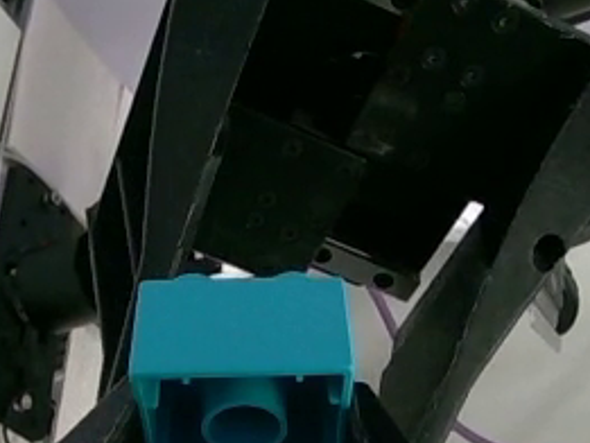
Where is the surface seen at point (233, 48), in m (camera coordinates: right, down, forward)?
(-0.013, -0.036, 0.190)

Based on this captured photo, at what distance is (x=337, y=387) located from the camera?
0.413ft

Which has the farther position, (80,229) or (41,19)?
(41,19)

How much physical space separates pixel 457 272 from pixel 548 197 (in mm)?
28

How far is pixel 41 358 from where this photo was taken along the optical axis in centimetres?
60.6

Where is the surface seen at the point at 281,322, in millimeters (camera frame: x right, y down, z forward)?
(-2, 15, 127)

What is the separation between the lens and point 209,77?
191mm

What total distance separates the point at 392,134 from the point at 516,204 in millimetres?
36

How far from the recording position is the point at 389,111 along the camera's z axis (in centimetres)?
21.7

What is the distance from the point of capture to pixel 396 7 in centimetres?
20.9

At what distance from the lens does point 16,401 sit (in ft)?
1.858

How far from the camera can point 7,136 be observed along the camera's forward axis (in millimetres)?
662

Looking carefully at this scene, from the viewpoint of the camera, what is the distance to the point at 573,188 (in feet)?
0.666

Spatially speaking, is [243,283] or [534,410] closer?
[243,283]

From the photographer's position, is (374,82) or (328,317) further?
(374,82)

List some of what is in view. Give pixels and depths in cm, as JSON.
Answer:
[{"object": "light blue brick", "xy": [243, 430], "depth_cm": 13.0}]

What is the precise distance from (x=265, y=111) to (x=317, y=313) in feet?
0.347

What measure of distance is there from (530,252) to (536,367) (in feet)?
4.435
